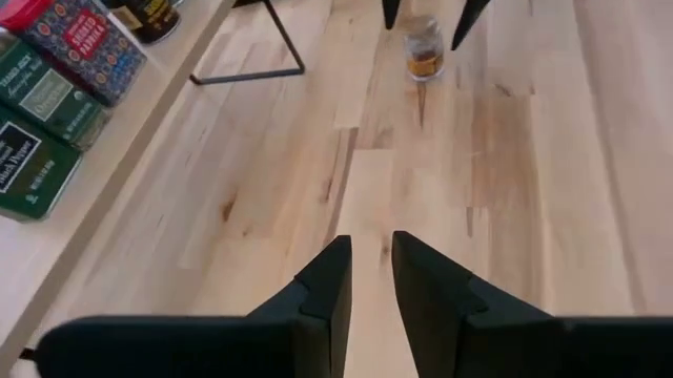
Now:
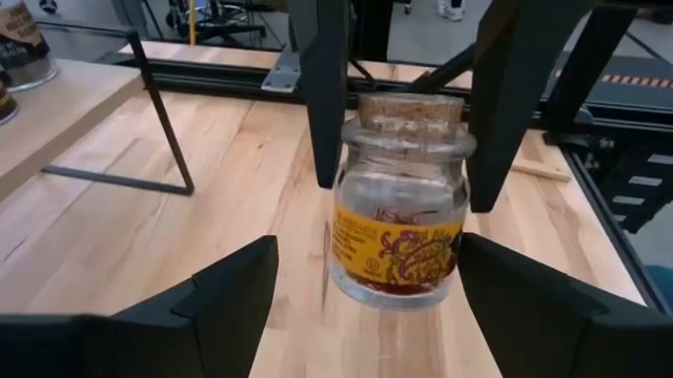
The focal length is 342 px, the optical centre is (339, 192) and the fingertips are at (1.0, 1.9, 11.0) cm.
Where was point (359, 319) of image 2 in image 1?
[453, 126]
